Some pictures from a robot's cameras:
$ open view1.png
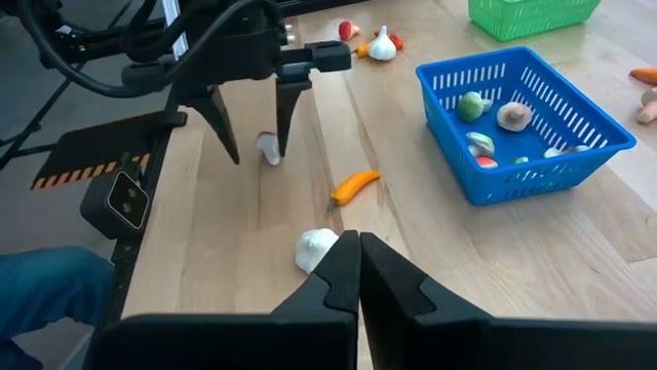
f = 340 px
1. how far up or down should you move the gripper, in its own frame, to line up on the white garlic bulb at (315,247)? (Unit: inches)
down 2.8 inches
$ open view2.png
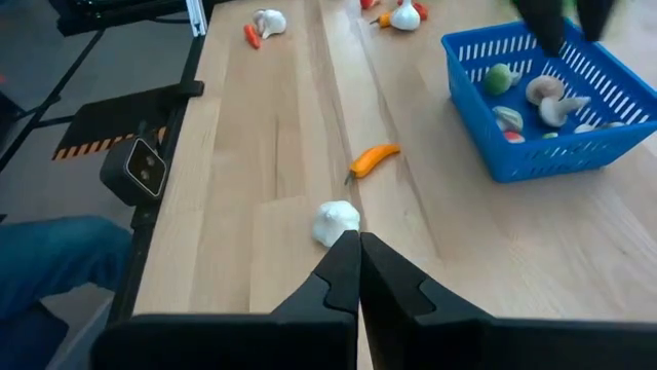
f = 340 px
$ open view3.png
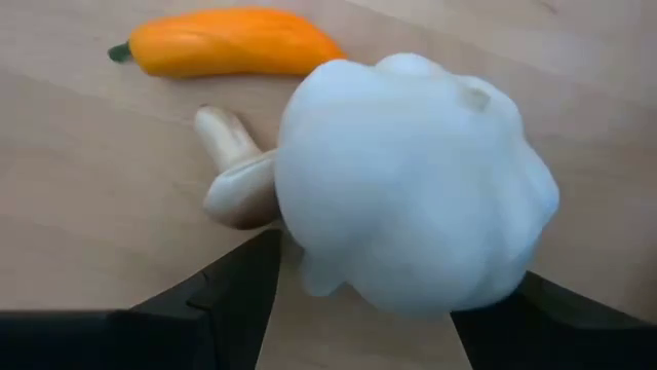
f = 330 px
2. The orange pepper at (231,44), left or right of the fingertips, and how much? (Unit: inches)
left 1.4 inches
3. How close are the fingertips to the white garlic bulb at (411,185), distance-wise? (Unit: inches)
2.1 inches
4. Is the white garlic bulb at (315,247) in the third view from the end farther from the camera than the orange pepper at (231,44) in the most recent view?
yes
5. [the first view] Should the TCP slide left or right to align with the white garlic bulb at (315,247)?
left
